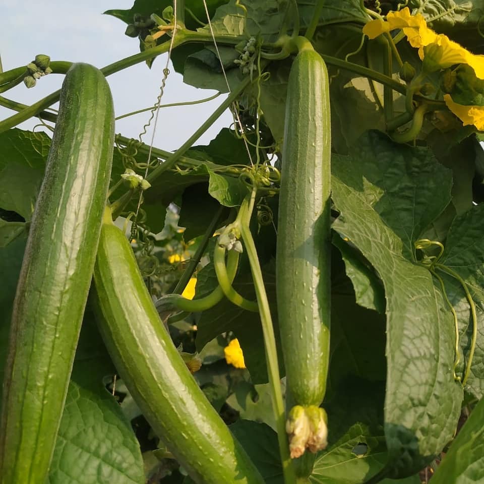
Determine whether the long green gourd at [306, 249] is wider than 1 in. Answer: yes
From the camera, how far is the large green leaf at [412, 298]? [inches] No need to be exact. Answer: 24 in
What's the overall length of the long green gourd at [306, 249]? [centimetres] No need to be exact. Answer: 31 cm
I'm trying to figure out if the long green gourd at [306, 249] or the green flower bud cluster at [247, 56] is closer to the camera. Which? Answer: the long green gourd
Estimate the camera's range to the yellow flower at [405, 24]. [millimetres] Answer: 692 mm
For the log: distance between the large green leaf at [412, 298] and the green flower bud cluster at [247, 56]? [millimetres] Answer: 308 mm
